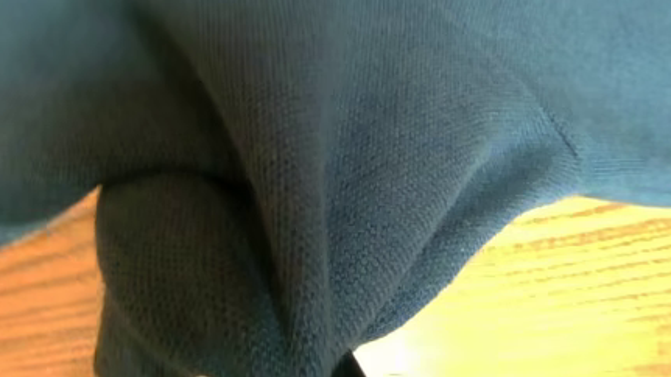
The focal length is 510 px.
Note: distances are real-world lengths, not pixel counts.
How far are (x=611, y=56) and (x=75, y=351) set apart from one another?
0.893 ft

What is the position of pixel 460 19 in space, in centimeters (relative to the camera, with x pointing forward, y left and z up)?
(20.0, -4.9, 6.7)

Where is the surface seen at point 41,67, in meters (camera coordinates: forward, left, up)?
(0.160, 0.099, 0.040)

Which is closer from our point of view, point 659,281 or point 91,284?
point 91,284

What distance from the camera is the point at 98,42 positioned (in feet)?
0.519

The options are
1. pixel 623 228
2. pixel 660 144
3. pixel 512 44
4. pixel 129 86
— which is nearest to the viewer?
pixel 129 86

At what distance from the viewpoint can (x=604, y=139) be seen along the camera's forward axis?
0.230 meters

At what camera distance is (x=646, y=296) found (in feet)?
0.929

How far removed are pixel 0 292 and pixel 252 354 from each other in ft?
0.619

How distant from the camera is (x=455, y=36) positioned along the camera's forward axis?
0.197 m

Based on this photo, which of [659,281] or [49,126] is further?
[659,281]

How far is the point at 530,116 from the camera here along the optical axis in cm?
21.6

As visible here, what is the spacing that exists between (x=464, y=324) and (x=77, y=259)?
18.8cm

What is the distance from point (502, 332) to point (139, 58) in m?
0.221

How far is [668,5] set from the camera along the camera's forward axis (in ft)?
0.741

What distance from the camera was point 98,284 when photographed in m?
0.217

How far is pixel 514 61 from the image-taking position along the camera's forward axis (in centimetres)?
21.3

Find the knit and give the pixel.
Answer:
(312, 193)
